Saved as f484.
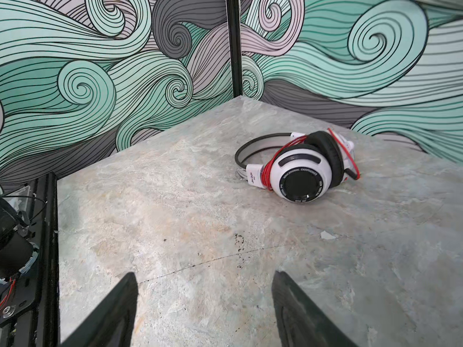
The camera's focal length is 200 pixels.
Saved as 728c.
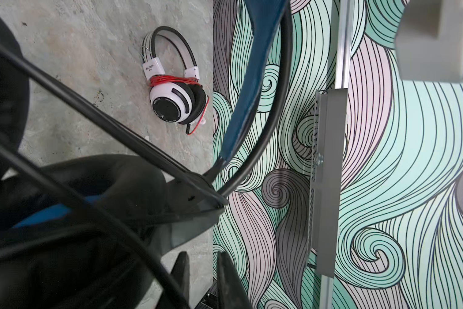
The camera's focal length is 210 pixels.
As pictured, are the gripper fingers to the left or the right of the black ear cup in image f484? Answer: left
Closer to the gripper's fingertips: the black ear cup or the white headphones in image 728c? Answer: white headphones
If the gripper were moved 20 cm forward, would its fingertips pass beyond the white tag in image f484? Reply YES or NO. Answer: NO
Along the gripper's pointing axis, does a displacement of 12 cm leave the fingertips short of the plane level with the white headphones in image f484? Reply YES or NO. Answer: YES
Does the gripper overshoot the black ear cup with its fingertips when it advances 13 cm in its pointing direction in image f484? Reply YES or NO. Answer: NO
